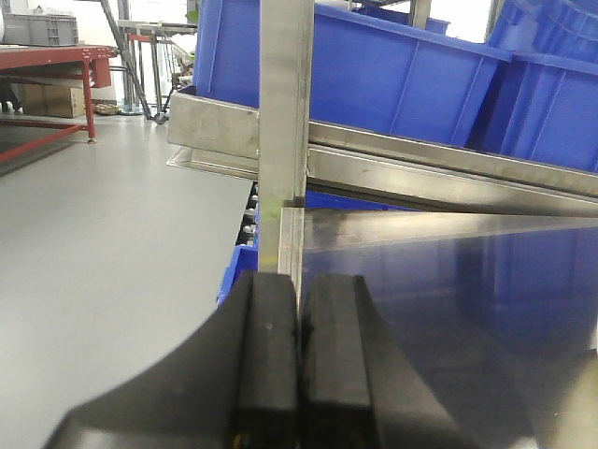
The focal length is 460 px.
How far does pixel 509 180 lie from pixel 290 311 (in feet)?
2.030

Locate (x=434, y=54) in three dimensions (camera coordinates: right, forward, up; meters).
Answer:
(0.208, 0.663, 0.214)

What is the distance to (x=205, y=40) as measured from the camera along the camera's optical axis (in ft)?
2.160

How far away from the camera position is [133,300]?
1517mm

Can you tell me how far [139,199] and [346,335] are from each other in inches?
96.38

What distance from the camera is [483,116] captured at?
29.18 inches

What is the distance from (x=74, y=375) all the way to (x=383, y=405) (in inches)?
51.82

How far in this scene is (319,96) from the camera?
26.68 inches

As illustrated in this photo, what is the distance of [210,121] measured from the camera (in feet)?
2.000

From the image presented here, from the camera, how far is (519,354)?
0.295 metres

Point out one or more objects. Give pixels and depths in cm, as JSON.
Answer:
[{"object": "steel post", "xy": [282, 130], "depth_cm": 56.2}]

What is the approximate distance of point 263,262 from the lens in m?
0.623

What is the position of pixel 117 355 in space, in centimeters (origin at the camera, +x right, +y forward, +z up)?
(-46.7, 126.3, -41.2)

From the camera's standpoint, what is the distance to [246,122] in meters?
0.604

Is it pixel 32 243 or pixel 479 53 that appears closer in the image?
pixel 479 53

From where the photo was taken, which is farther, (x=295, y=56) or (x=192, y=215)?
(x=192, y=215)

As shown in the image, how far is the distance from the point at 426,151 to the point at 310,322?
56.1 cm

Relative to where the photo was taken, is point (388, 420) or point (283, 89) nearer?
point (388, 420)
